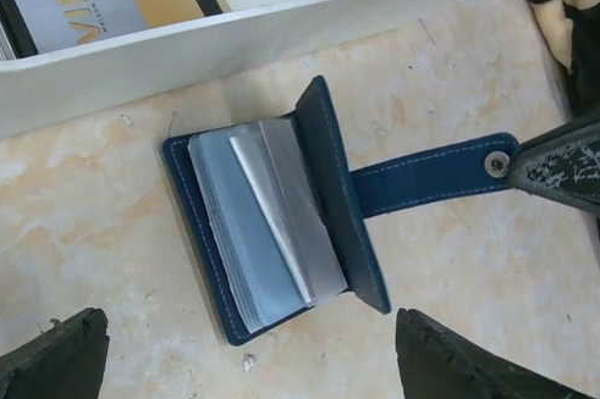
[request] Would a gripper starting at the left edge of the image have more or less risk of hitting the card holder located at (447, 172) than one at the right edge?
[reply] less
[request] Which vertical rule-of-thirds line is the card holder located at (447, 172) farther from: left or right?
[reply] left
